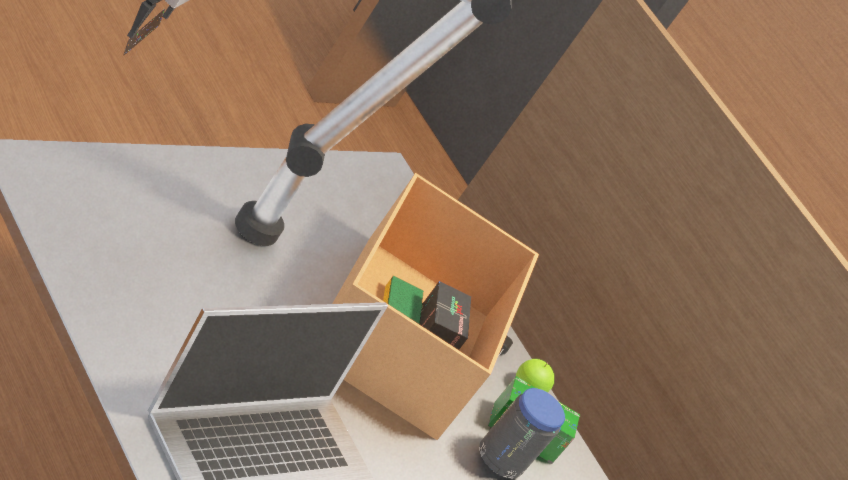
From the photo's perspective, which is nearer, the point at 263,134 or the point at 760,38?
the point at 263,134

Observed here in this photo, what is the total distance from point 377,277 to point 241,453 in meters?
0.583

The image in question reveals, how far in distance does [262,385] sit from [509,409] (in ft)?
1.412

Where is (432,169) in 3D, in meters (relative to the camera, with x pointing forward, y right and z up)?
(4.636, 0.023, 0.187)

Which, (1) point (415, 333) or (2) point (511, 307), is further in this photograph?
(2) point (511, 307)

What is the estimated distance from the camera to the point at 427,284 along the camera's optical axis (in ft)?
10.263

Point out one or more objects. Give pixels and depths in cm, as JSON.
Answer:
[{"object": "sponge", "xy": [404, 298], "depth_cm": 301.3}, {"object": "box", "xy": [447, 314], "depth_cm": 295.7}]

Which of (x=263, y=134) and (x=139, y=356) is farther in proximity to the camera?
(x=263, y=134)

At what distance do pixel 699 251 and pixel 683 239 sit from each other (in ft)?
0.141

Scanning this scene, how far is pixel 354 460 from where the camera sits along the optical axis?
268.9 cm

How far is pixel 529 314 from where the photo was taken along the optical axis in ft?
11.484

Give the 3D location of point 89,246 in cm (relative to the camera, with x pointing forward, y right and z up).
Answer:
(274.3, -52.6, -1.0)

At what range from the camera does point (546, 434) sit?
110.14 inches

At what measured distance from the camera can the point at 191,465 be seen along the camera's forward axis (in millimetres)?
2506

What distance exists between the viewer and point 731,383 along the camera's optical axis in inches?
123.13

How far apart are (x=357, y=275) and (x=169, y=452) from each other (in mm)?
441

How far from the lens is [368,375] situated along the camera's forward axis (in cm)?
281.2

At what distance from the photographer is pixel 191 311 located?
2.758 meters
